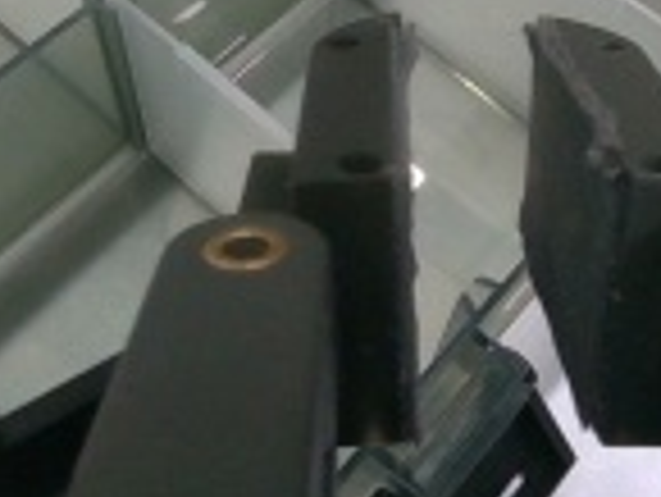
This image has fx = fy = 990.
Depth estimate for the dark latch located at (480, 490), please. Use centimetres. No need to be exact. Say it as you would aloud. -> Thirteen centimetres.
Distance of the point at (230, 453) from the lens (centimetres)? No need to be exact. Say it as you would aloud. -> Six centimetres.
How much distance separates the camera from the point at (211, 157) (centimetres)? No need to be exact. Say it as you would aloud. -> Fourteen centimetres.
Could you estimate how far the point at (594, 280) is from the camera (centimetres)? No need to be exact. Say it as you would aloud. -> Eight centimetres.
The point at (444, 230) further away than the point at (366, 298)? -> Yes.
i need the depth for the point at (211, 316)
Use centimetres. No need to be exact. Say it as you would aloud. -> Seven centimetres.
